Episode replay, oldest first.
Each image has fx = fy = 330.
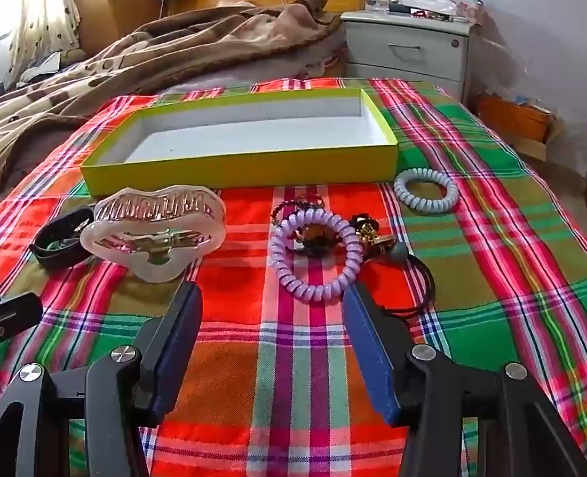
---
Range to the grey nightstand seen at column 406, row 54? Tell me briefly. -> Close to 81.3 centimetres.
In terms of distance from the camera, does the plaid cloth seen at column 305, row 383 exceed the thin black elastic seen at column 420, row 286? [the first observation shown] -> nope
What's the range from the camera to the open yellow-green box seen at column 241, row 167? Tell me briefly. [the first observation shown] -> About 25.0 centimetres from the camera.
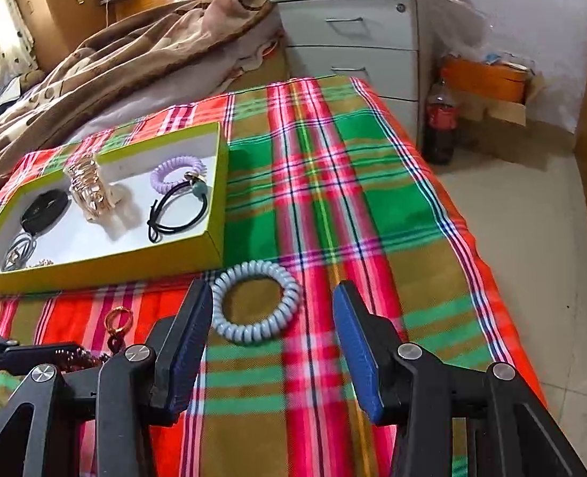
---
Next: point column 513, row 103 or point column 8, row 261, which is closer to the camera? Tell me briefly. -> Point column 8, row 261 is in front.
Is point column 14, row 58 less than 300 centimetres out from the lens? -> yep
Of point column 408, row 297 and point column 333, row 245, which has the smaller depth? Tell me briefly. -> The nearer one is point column 408, row 297.
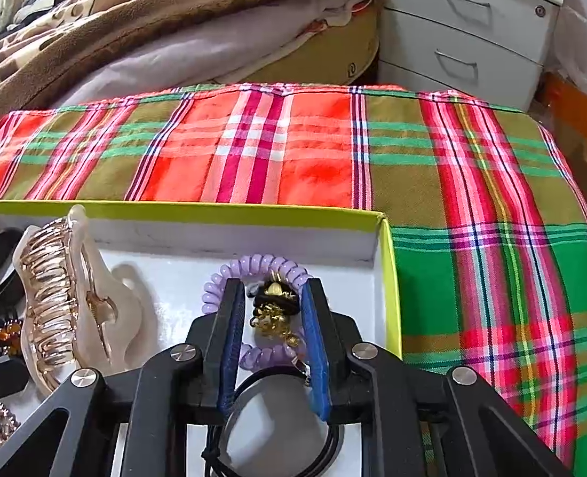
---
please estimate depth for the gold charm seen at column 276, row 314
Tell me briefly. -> Depth: 13.2 centimetres.
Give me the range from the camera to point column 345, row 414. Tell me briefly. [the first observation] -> The depth is 12.9 centimetres.
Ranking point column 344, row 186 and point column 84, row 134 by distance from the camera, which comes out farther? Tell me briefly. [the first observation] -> It's point column 84, row 134.
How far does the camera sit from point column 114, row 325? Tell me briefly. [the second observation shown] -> 19.1 centimetres from the camera.
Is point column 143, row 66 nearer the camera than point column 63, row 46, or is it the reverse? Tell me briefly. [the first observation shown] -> It looks like point column 143, row 66 is nearer.
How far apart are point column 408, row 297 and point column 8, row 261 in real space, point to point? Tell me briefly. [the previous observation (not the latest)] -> 36.6 centimetres
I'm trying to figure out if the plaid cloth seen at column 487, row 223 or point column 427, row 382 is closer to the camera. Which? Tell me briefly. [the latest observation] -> It's point column 427, row 382.
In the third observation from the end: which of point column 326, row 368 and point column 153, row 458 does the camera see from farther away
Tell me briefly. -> Point column 326, row 368 is the farther one.
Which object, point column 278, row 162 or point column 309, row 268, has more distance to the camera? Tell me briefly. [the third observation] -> point column 278, row 162
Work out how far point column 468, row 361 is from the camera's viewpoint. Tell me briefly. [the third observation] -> Depth: 12.2 centimetres.
